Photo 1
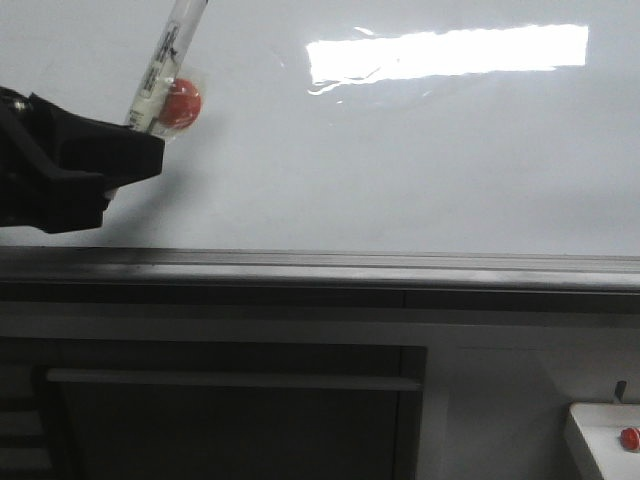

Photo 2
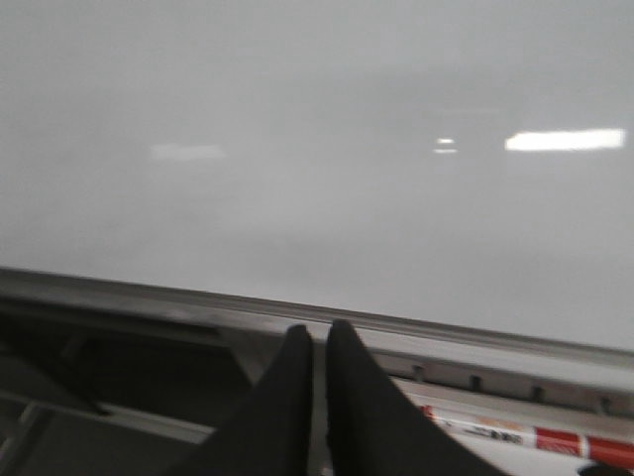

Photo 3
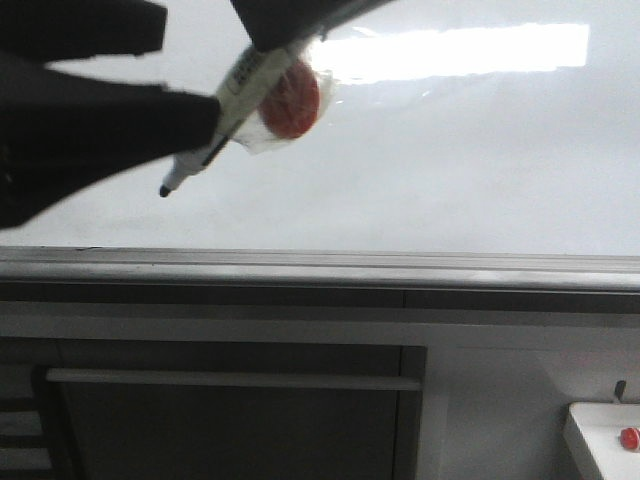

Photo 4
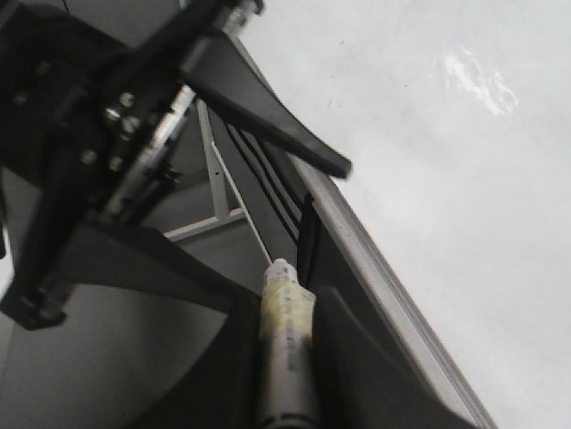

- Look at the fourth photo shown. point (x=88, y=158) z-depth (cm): 15.9
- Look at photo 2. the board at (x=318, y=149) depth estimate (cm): 24.1
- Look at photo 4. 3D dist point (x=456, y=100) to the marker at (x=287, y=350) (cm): 21.8
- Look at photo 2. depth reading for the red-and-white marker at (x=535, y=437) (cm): 35.0
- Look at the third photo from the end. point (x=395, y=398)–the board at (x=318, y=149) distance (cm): 17.4
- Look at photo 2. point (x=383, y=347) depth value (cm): 25.1
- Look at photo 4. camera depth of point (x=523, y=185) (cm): 23.1
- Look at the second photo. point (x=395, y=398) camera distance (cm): 8.0
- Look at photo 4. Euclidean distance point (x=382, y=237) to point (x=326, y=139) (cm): 8.9
